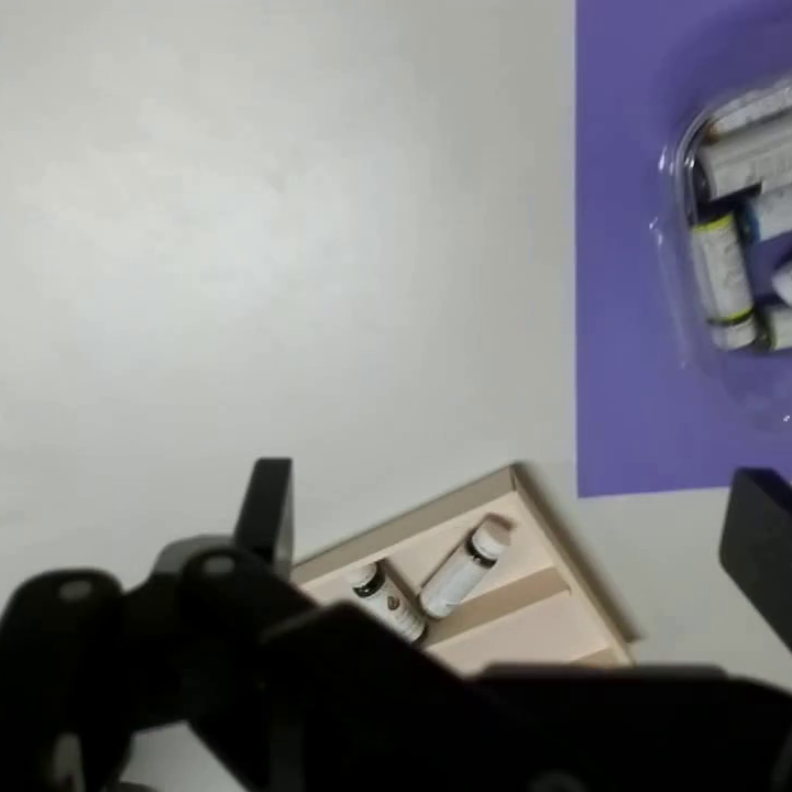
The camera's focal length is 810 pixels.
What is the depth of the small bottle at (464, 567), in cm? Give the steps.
True size ~ 8.2 cm
Endpoints: (425, 613), (504, 523)
Apparent size = sqrt((504 - 425)**2 + (613 - 523)**2) = 120 px
Depth = focal length * true size / apparent size = 810 * 8.2 / 120 = 55.3 cm
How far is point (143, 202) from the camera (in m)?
0.426
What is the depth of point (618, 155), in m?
0.405
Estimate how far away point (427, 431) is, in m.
0.493
